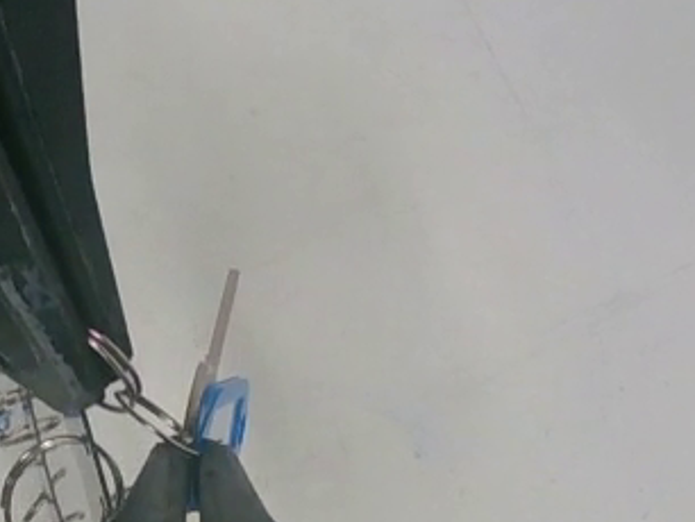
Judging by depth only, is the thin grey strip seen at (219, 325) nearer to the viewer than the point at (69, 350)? nope
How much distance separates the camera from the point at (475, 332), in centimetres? I'd say 45.5 cm.
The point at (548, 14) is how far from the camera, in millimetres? I'd say 528 mm.
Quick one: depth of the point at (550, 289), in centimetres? The point at (550, 289) sits about 47.7 cm away.
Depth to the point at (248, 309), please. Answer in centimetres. Approximately 41.6 cm.
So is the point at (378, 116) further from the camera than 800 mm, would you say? nope
